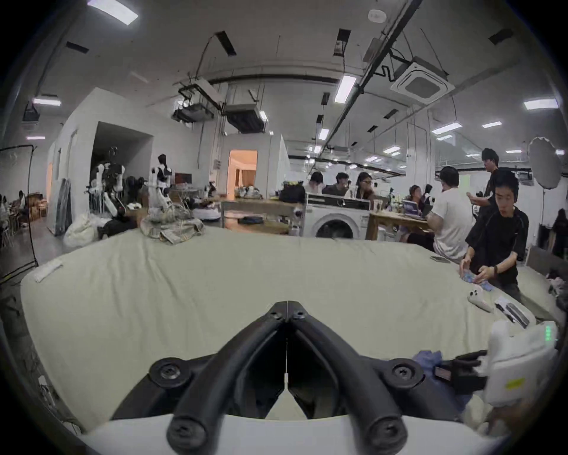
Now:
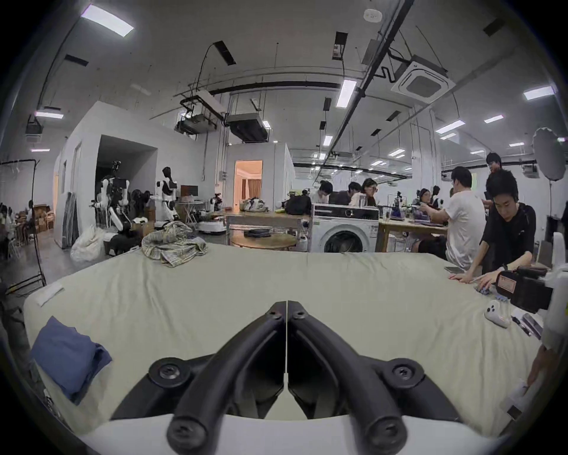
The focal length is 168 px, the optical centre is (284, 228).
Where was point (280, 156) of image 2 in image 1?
[276, 148]
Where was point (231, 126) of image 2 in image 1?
[228, 116]
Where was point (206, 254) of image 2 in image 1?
[204, 234]
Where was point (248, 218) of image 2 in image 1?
[242, 204]
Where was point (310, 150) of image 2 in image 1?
[306, 142]
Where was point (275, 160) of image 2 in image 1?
[270, 151]
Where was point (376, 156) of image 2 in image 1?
[371, 152]
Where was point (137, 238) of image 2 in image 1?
[131, 223]
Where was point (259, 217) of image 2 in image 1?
[253, 203]
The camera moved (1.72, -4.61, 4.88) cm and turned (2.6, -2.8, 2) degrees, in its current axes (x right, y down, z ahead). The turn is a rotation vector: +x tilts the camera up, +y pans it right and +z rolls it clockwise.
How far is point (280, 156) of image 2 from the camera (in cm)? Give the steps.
In image 1: (276, 148)
Lens distortion: small
With the camera's turn undone = (276, 148) rotated by (-2.6, 2.8, -2) degrees = (282, 157)
Disparity in x = 282 - 280 = 2 px, too small to triangulate
Estimated depth: about 605.4 cm
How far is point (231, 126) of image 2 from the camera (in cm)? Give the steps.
In image 1: (228, 116)
Lens distortion: too large to triangulate
Estimated depth: about 465.2 cm
